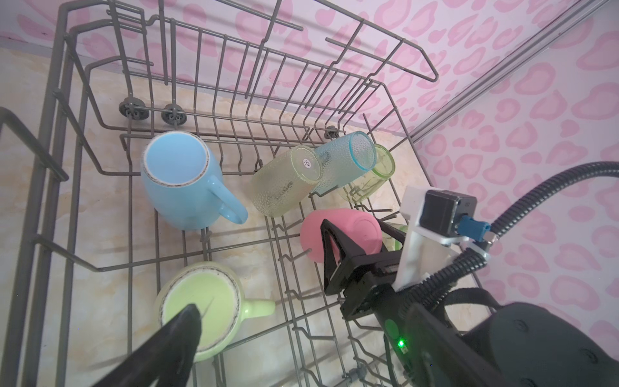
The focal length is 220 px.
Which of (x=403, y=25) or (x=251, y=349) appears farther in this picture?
(x=403, y=25)

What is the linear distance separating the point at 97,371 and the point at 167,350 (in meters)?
0.253

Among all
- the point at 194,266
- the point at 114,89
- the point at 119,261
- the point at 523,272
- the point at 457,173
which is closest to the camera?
the point at 194,266

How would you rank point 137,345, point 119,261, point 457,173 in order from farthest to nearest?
point 457,173 > point 119,261 > point 137,345

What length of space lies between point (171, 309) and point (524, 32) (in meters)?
0.845

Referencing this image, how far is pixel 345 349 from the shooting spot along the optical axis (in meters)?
0.349

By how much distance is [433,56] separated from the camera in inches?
20.53

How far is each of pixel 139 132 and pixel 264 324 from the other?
0.329 m

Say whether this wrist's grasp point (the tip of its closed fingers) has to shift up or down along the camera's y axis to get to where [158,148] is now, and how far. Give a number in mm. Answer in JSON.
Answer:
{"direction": "up", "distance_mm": 90}

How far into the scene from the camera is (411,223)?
186 mm

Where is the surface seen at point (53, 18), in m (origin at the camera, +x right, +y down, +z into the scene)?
(-0.358, -0.237, 0.311)

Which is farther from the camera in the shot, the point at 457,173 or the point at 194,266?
the point at 457,173

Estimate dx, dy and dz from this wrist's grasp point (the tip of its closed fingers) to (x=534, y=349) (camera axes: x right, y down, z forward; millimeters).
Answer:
(120, 24, 16)

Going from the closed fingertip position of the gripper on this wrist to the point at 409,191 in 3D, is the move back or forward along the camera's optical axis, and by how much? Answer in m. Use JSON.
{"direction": "forward", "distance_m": 0.097}

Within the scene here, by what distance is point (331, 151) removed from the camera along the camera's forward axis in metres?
0.326

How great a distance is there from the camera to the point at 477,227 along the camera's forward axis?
15.8 cm

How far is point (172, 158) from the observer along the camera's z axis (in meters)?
0.200

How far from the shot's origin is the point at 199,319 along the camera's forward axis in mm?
95

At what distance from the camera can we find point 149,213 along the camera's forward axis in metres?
0.297

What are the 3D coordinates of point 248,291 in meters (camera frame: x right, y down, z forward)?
(-0.078, 0.135, 0.319)

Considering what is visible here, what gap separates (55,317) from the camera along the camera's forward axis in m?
0.222

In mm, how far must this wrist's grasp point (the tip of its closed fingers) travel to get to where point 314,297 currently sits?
289

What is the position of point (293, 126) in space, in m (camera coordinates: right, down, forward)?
(-0.017, -0.132, 0.458)

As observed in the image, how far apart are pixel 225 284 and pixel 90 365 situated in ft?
0.606

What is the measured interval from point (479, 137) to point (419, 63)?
0.306m

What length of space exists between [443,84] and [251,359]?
754 mm

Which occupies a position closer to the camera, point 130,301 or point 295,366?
point 130,301
